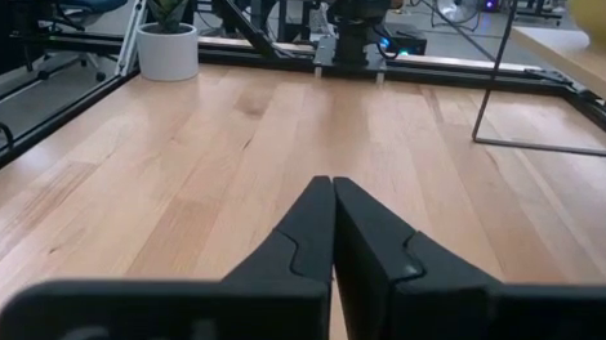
Quick check: is the white pot at (168, 50) less than 0.066 m wide?
[a] Yes
[b] No
b
Without touching the camera, which way should the white pot at (168, 50) be moved sideways so that it's centred horizontally in the frame?
[a] left
[b] right
b
